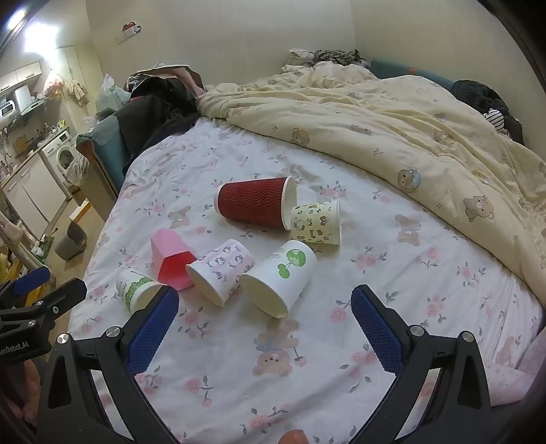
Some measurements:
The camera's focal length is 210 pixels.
Distance (the bed near (426, 273), pixel (211, 384)):
31.6 centimeters
pixel (132, 101) to the yellow cartoon cup near (315, 222) straight line:
92.3 centimeters
more distant of pixel (177, 167) / the yellow cartoon cup near (315, 222):
Pixel (177, 167)
